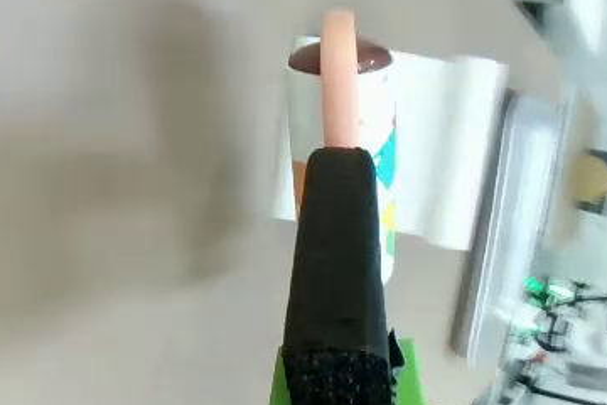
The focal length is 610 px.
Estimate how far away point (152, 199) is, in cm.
25.7
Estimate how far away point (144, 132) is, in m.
0.244
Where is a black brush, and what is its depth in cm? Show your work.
Position in the image: (334, 351)
Edge pixels: (283, 367), (389, 358)
Span in pixels = √((389 − 283)² + (367 − 358)²) = 106 px
True span ≈ 1.9 cm
Depth = focal length × true span / span in pixels = 610 × 1.9 / 106 = 10.9 cm
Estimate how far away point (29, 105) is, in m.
0.193
